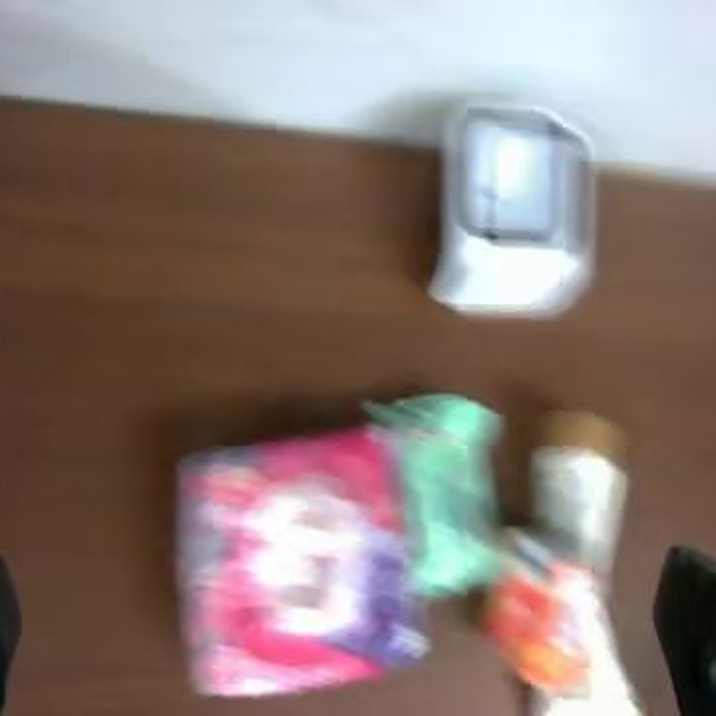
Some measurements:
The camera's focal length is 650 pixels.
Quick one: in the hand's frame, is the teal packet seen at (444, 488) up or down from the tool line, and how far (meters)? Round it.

0.17 m down

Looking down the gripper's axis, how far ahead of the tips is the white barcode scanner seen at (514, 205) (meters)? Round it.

0.37 m

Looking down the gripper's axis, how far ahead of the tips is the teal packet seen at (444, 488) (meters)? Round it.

0.25 m

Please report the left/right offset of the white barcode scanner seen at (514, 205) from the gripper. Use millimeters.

116 mm right

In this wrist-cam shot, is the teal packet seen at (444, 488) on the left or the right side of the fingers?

right

